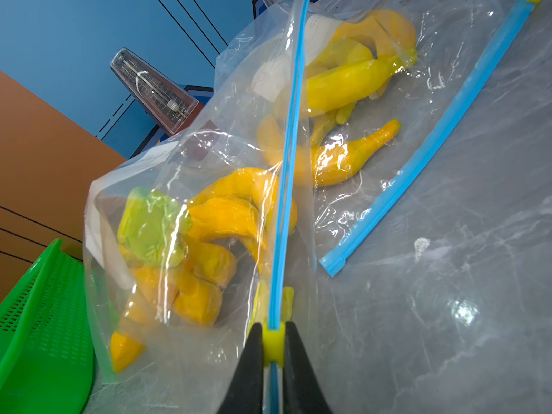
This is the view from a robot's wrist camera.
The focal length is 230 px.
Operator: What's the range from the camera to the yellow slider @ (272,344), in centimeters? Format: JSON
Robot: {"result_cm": 8.3}
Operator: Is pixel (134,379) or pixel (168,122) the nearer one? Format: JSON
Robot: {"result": "pixel (134,379)"}
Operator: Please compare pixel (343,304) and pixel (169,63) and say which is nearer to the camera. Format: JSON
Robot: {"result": "pixel (343,304)"}
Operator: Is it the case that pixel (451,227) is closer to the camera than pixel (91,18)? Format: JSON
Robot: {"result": true}
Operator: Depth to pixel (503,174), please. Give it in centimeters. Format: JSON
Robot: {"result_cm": 13.2}
